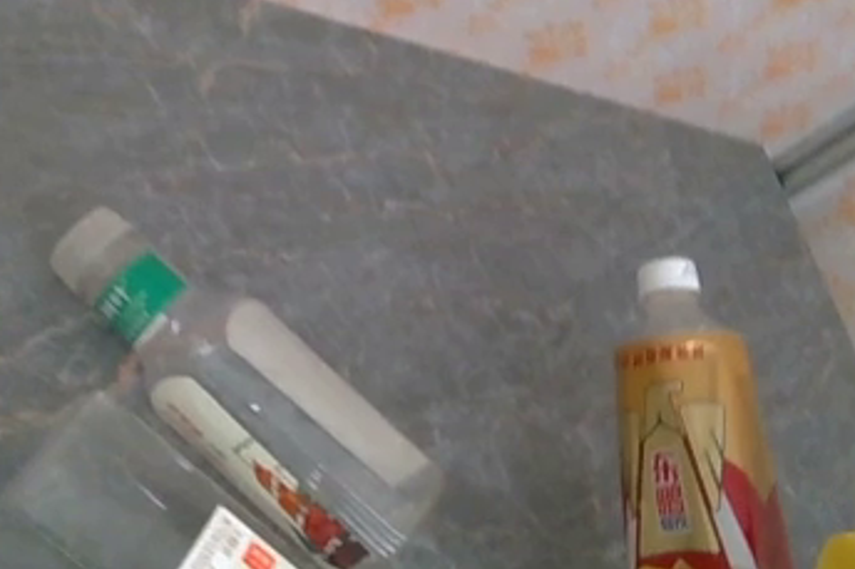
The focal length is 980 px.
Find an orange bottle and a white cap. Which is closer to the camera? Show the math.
Orange bottle: pixel (704, 515), depth ≈ 43.0 cm
White cap: pixel (659, 274), depth ≈ 50.8 cm
Comparison: 43.0 < 50.8
Answer: orange bottle
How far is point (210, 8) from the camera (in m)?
0.63
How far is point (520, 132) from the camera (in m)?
0.73
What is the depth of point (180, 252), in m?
0.52
